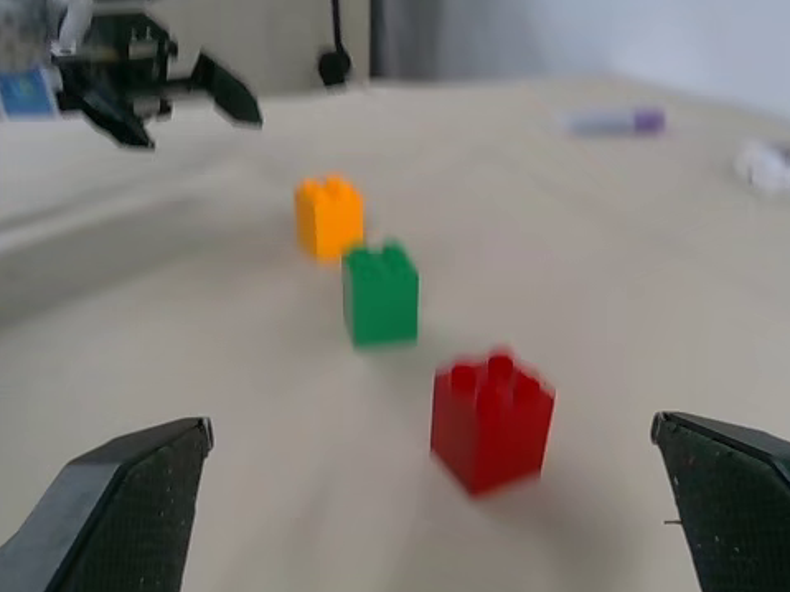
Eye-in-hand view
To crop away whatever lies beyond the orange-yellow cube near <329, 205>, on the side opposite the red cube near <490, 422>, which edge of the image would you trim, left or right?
left
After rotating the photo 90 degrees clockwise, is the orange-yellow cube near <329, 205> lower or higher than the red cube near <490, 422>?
higher
